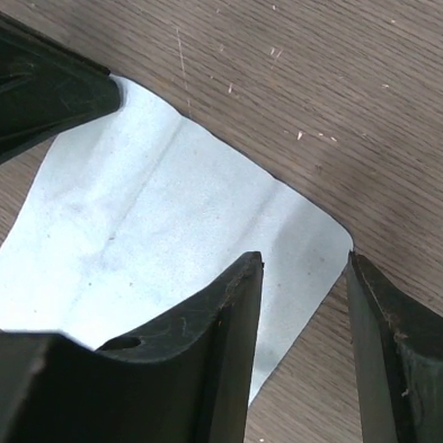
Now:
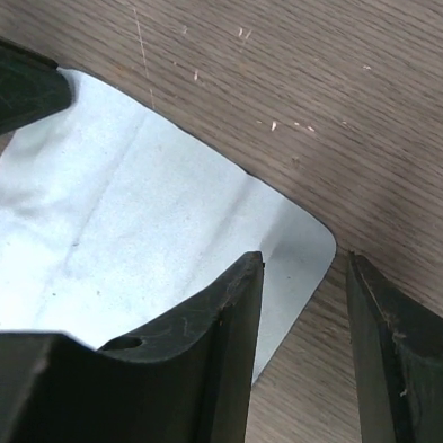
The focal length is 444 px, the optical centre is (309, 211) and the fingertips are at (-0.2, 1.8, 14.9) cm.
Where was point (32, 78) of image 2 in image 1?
[89, 83]
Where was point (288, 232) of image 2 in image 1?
[309, 232]
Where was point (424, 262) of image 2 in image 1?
[433, 262]
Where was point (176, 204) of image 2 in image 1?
[207, 204]
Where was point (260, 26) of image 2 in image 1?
[291, 46]
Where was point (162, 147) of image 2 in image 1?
[197, 151]
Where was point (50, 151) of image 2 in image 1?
[96, 151]
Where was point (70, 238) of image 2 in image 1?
[108, 232]
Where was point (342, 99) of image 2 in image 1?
[362, 113]
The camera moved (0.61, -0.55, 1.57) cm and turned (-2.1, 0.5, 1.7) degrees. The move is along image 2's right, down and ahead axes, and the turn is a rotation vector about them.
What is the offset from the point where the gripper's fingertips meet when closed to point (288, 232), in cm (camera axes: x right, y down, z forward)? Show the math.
Match in image 1: (309, 232)
Lens distortion: small
With the camera's turn undone = (309, 232) rotated by (2.1, -0.5, -1.7) degrees = (306, 216)
Shift in x = 306 - 288 = 18 px
Pixels from centre = 306 - 309 = -3 px
Depth = (focal length · move right - pixels from centre · move ahead) / shift = (444 · 0.61 - (-3) · 1.57) / 18 = (270.84 - (-4.71)) / 18 = 275.55 / 18 = 15.3 cm
Right of the camera = (x - centre x) · depth / focal length = (288 - 309) · 15.3 / 444 = -0.7 cm
Down from the camera = (y - centre y) · depth / focal length = (232 - 211) · 15.3 / 444 = 0.7 cm
From the fingertips = (right, down, depth) - fingertips = (-0.7, 0.7, 15.3) - (-0.2, 1.8, 14.9) = (-0.5, -1.1, 0.4) cm
Between the fingers? maybe
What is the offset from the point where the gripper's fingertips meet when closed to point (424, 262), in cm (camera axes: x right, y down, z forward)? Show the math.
Match in image 1: (433, 262)
Lens distortion: small
With the camera's turn undone = (433, 262) rotated by (2.1, -0.5, -1.7) degrees = (430, 242)
Shift in y = 242 - 262 = -20 px
Pixels from centre = 242 - 211 = 31 px
Depth = (focal length · move down - pixels from centre · move ahead) / shift = (444 · (-0.55) - 31 · 1.57) / (-20) = (-244.2 - 48.67) / (-20) = -292.87 / (-20) = 14.6 cm
Right of the camera = (x - centre x) · depth / focal length = (424 - 309) · 14.6 / 444 = 3.8 cm
Down from the camera = (y - centre y) · depth / focal length = (262 - 211) · 14.6 / 444 = 1.7 cm
From the fingertips = (right, down, depth) - fingertips = (3.8, 1.7, 14.6) - (-0.2, 1.8, 14.9) = (4.0, -0.1, -0.3) cm
Between the fingers? maybe
